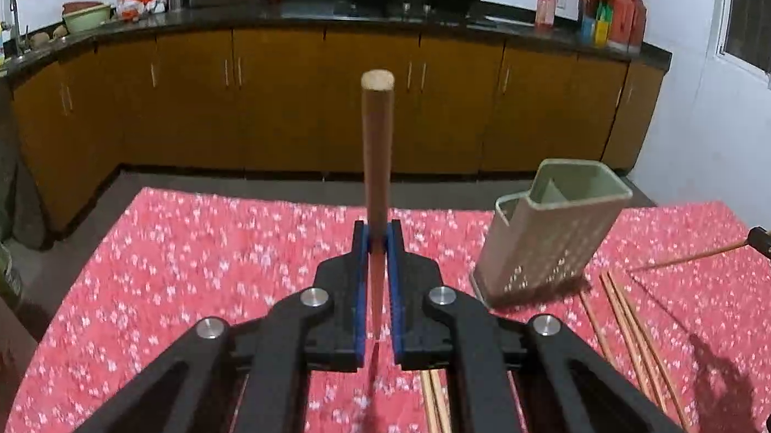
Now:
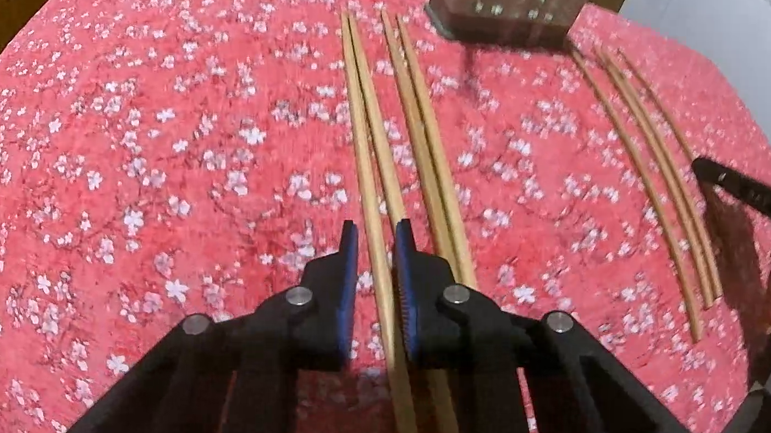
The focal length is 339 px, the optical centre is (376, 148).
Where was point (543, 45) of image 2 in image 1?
[558, 291]
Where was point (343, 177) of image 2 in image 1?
[420, 426]
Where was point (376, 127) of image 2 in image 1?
[438, 393]
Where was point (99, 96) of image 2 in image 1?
hidden
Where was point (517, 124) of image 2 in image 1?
hidden
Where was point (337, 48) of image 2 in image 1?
hidden
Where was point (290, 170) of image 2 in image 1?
[388, 423]
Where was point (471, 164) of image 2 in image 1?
hidden
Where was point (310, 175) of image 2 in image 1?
[400, 425]
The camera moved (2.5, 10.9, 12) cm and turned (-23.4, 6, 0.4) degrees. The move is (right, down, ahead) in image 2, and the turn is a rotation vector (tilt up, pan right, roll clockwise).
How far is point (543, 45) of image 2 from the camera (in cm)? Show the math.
In image 1: (558, 291)
Lens distortion: too large to triangulate
Depth ≈ 26.4 cm
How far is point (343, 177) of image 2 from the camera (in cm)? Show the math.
In image 1: (420, 426)
Lens distortion: too large to triangulate
Depth ≈ 15.4 cm
